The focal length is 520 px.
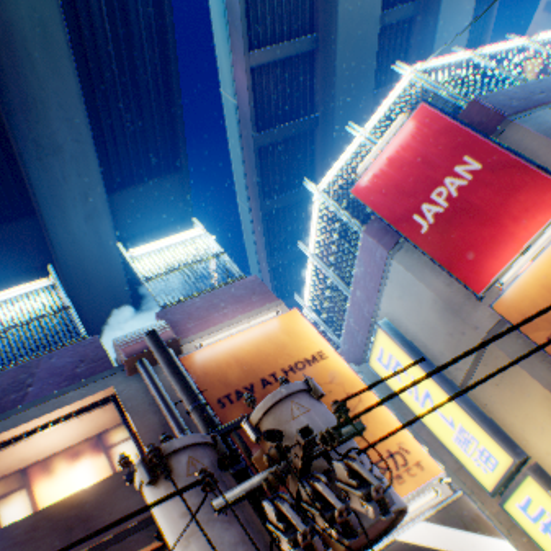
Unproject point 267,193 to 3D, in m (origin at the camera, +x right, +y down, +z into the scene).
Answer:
(-0.42, -3.95, 27.42)

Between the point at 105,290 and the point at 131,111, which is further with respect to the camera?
the point at 105,290

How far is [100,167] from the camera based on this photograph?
74.7ft

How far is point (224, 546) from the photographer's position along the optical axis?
4.00 m

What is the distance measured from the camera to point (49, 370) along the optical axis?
31.4 feet

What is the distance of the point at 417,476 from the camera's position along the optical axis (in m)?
7.91

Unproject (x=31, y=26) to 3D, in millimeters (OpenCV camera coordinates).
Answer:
(-7498, -7467, 17299)

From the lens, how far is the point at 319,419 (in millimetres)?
4986

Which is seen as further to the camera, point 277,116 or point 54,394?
point 277,116

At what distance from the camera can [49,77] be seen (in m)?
18.3

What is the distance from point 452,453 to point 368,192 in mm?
6606

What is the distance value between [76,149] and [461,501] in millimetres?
17981

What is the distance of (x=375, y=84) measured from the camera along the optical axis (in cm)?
2685

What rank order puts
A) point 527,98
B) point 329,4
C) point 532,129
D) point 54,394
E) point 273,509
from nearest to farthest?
1. point 273,509
2. point 54,394
3. point 532,129
4. point 527,98
5. point 329,4

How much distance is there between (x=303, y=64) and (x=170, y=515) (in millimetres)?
22700

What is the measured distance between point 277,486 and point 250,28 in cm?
2140

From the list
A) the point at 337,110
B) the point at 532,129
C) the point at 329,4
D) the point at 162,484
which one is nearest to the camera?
the point at 162,484

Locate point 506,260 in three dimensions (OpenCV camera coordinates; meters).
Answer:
(4.59, -0.22, 10.56)

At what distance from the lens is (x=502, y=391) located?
10487mm

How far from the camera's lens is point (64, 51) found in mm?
18178

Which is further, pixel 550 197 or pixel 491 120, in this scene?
pixel 491 120

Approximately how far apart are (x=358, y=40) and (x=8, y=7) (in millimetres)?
12933

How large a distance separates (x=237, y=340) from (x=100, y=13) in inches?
601
